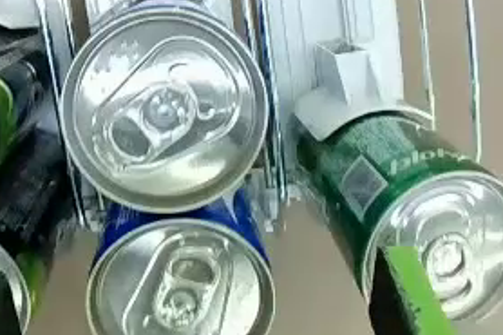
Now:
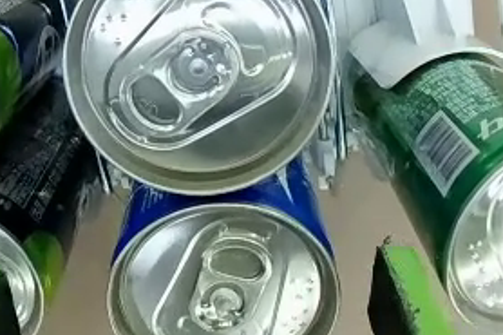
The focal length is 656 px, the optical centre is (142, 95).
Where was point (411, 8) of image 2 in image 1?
[344, 73]
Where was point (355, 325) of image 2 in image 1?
out of view
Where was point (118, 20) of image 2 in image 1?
[103, 74]
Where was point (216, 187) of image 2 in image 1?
[176, 207]
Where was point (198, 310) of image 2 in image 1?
[160, 310]
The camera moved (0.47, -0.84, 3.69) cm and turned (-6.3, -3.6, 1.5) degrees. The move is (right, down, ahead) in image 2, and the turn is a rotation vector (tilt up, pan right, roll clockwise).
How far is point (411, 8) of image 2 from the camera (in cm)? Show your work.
In image 1: (344, 73)
Lens distortion: too large to triangulate
Estimated depth ≈ 20.5 cm
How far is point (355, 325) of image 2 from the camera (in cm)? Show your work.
In image 1: out of view, so can't triangulate
Estimated depth ≈ 30.2 cm
